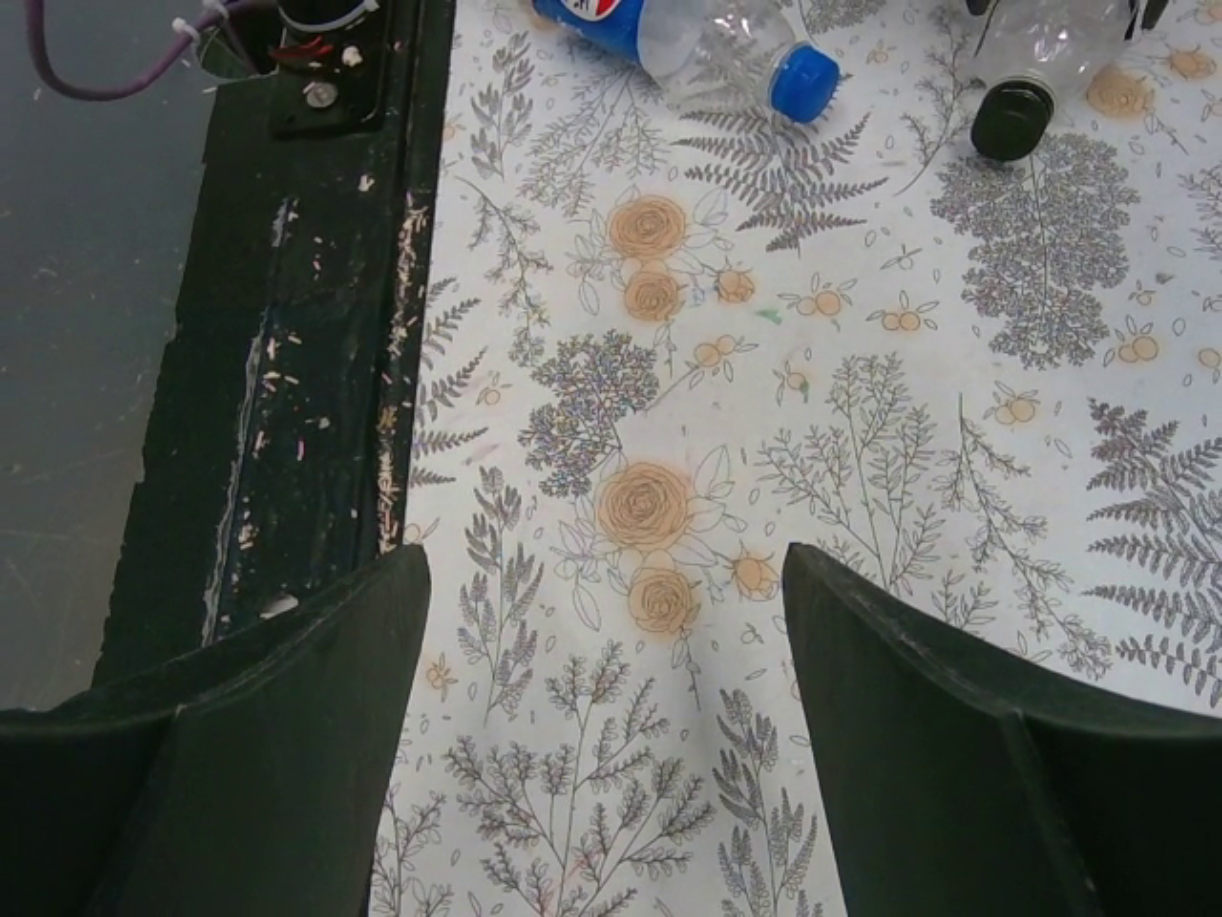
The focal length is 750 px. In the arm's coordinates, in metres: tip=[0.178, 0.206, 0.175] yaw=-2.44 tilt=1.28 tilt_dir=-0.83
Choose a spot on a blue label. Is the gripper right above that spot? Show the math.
Blue label: at (608, 29)
Going straight down, the gripper lands at: (662, 677)
Error right in the picture ≈ -0.016 m
Error up in the picture ≈ 0.313 m
Picture right, in the arm's axes = (cos(yaw), sin(yaw)) = (cos(-2.44), sin(-2.44)) = (-0.764, -0.645)
Picture up, in the arm's axes = (-sin(yaw), cos(yaw)) = (0.645, -0.764)
Move = error right × picture right + error up × picture up = -0.016 × (-0.764, -0.645) + 0.313 × (0.645, -0.764) = (0.214, -0.229) m
Target = tip + move = (0.178, 0.206) + (0.214, -0.229) = (0.392, -0.023) m
Distance to move = √(0.214² + (-0.229)²) = 0.313 m
Lined up (within 0.02 m)? 0.313 ≥ 0.02, so no
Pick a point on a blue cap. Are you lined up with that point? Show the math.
Blue cap: at (808, 75)
Going straight down, the gripper lands at: (662, 677)
Error right in the picture ≈ 0.078 m
Error up in the picture ≈ 0.258 m
Picture right, in the arm's axes = (cos(yaw), sin(yaw)) = (cos(-2.44), sin(-2.44)) = (-0.764, -0.645)
Picture up, in the arm's axes = (-sin(yaw), cos(yaw)) = (0.645, -0.764)
Move = error right × picture right + error up × picture up = 0.078 × (-0.764, -0.645) + 0.258 × (0.645, -0.764) = (0.107, -0.247) m
Target = tip + move = (0.178, 0.206) + (0.107, -0.247) = (0.285, -0.041) m
Distance to move = √(0.107² + (-0.247)²) = 0.269 m
Lined up (within 0.02 m)? 0.269 ≥ 0.02, so no
